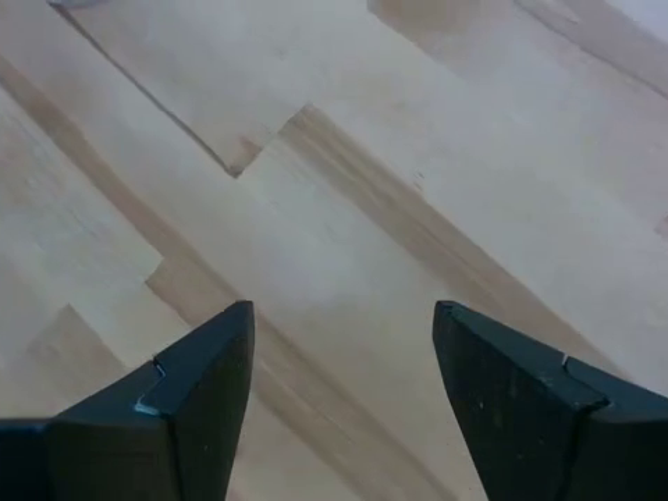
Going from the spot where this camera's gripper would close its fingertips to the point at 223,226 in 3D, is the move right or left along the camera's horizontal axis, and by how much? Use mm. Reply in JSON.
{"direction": "left", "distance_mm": 50}

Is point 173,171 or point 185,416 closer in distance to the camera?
point 185,416

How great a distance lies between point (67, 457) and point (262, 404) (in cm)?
14.4

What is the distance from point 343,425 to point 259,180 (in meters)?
0.10

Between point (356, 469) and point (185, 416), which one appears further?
point (356, 469)

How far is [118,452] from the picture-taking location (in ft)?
0.15

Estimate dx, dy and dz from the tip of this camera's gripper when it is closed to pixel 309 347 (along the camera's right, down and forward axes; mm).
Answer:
(-15, 19, 64)

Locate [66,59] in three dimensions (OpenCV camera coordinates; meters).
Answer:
(-0.123, -0.088, 0.199)

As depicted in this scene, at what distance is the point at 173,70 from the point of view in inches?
7.58

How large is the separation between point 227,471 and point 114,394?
3.2 cm

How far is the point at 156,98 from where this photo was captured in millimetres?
192

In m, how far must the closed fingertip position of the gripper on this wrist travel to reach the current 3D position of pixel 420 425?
0.08

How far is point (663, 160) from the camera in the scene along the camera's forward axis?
16.6 centimetres

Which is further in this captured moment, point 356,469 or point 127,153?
point 127,153

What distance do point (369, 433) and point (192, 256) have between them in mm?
97

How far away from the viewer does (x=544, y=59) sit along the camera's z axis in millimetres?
174

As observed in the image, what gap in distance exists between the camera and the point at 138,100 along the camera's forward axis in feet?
0.63

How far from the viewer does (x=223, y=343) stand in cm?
8.0

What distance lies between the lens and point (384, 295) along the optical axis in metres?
0.17

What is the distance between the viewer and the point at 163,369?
70mm

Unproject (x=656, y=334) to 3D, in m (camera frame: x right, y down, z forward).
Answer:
(0.111, 0.029, 0.160)

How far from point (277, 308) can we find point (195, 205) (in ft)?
0.18

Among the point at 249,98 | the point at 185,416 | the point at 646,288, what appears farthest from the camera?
the point at 249,98

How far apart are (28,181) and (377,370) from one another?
6.82 inches

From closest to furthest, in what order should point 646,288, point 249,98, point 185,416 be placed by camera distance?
point 185,416, point 646,288, point 249,98

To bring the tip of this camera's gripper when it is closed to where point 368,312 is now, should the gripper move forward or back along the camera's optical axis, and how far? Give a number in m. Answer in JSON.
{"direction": "forward", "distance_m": 0.063}

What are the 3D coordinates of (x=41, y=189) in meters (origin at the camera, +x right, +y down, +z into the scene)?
(-0.131, -0.027, 0.194)
